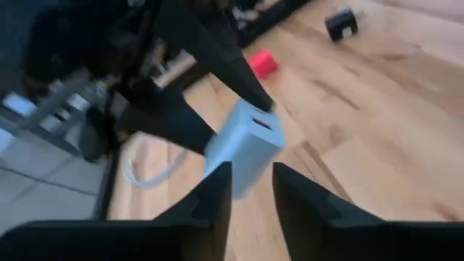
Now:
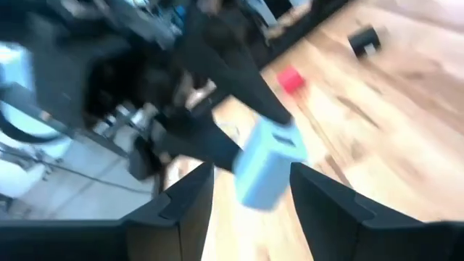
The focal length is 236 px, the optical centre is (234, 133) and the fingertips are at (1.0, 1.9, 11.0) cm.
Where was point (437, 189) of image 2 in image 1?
[428, 173]
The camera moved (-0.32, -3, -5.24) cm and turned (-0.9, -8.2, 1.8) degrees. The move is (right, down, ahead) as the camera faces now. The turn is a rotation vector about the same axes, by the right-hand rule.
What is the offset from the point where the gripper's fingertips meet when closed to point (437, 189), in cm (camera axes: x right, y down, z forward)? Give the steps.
In image 1: (428, 173)
Lens distortion: small
Corrected for the turn = (428, 173) rotated by (0.9, 8.2, -1.8) degrees = (493, 167)
Parallax in x = 493 - 437 = 56 px
Pixels from centre = 493 - 234 = 259 px
Depth = (focal length * move right - pixels from centre * move ahead) / parallax = (236 * (-0.32) - 259 * (-5.24)) / 56 = (-75.52 - (-1357.16)) / 56 = 1281.64 / 56 = 22.9 cm
Right of the camera: about 20.1 cm
Down from the camera: about 5.6 cm
Offset = (right, down, depth) - fingertips = (20.1, 5.6, 22.9) - (1.0, 1.9, 11.0) = (19.1, 3.7, 11.9) cm
If I closed now, would that point be between the fingertips? no
